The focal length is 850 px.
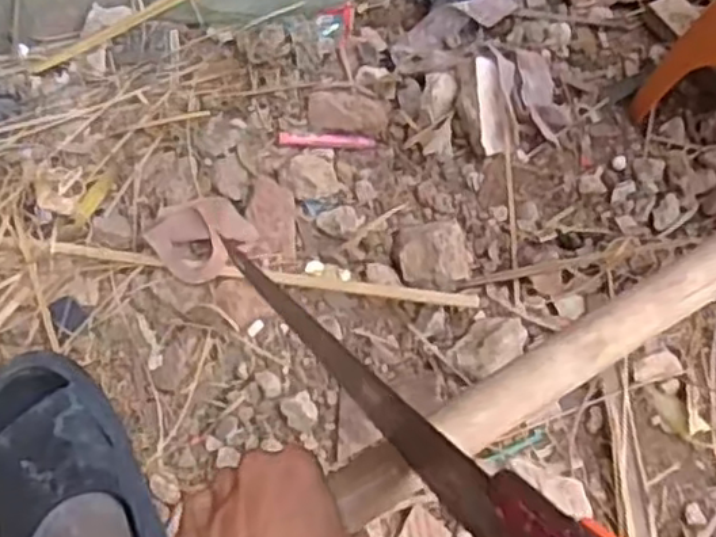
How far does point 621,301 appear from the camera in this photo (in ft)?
1.845

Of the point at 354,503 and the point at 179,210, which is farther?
the point at 179,210

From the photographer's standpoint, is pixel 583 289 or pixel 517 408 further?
pixel 583 289

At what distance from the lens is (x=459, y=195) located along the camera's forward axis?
0.840 m

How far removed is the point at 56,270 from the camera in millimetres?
790

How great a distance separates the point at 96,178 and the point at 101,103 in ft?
0.277

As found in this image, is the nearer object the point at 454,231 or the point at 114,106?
the point at 454,231

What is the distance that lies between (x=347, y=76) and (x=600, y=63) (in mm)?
267

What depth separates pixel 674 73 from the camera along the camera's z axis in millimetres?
816

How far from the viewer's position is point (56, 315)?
0.775m

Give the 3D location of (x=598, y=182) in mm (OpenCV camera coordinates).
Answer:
(237, -86, 843)

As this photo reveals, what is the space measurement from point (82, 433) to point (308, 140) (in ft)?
1.206

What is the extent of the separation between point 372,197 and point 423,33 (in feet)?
0.726

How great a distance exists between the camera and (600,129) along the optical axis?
868mm

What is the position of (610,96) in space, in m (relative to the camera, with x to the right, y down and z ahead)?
(0.261, -0.178, 0.877)

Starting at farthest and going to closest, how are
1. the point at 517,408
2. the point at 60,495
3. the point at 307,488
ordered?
the point at 60,495, the point at 517,408, the point at 307,488

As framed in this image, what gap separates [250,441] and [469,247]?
0.888 ft

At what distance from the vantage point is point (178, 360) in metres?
0.763

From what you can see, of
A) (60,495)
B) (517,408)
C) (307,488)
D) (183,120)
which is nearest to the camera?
(307,488)

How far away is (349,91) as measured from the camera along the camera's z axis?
88.2 centimetres

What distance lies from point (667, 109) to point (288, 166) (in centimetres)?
38.3

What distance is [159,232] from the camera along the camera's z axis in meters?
0.784

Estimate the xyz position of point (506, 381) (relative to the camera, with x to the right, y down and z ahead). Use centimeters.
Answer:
(9.3, 7.0, 54.5)
